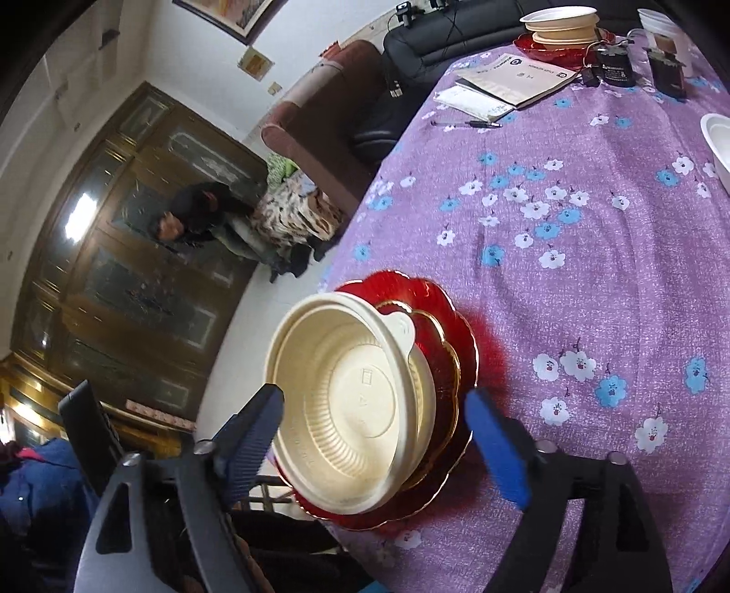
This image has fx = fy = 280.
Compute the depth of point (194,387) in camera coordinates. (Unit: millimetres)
Point (194,387) sits about 2504 mm away.
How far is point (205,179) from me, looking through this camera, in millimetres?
Roughly 2384 mm from the viewpoint.
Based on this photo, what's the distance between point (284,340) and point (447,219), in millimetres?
My estimate is 195 mm.
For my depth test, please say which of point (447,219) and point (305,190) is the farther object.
Point (305,190) is more distant.
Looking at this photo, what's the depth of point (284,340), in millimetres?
Approximately 208 mm.
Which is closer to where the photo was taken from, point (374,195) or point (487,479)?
It's point (487,479).
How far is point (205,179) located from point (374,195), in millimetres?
Looks like 2986 mm.
